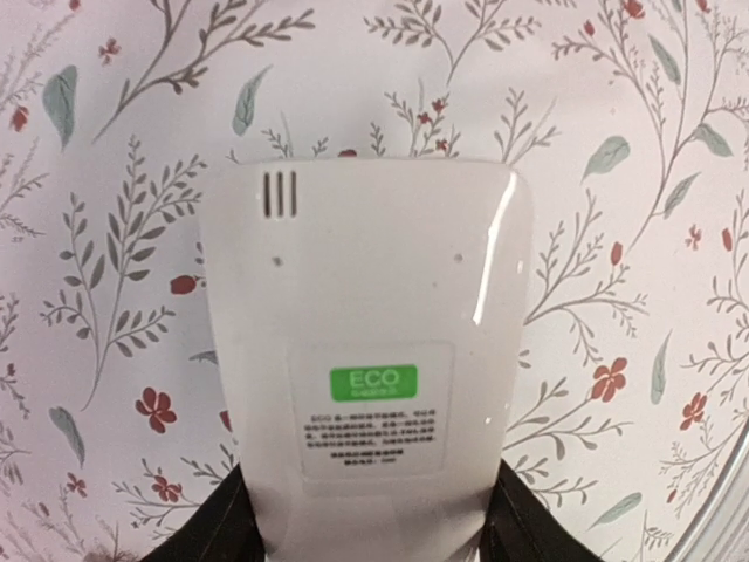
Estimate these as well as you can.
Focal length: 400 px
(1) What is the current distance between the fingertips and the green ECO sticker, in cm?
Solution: 4.3 centimetres.
